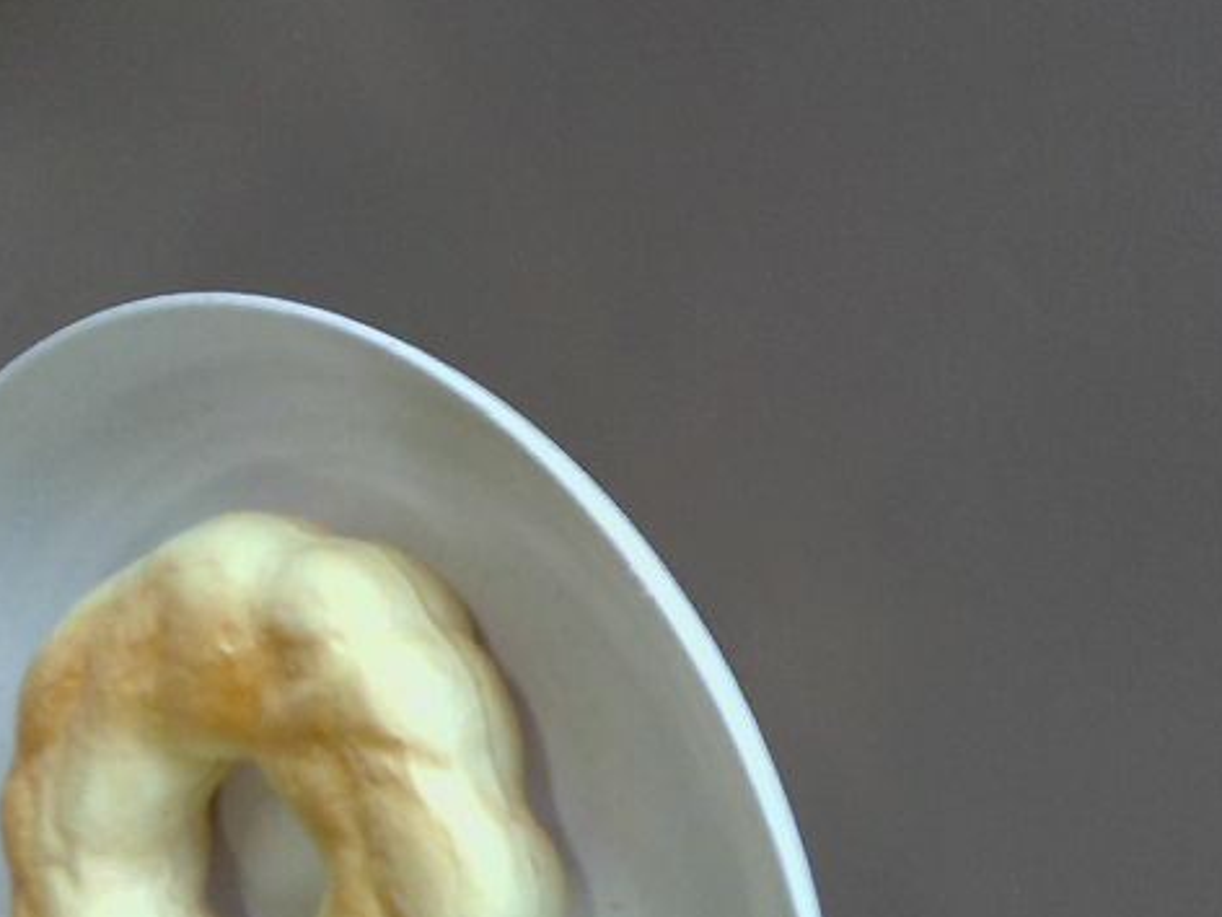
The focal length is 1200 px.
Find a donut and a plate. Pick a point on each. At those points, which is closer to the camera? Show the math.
Donut: at (288, 648), depth ≈ 18.8 cm
Plate: at (174, 410), depth ≈ 21.0 cm
Depths: 18.8 < 21.0
Closer to the camera: donut
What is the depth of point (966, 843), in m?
0.27
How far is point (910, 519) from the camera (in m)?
0.27
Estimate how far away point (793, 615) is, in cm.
28.0
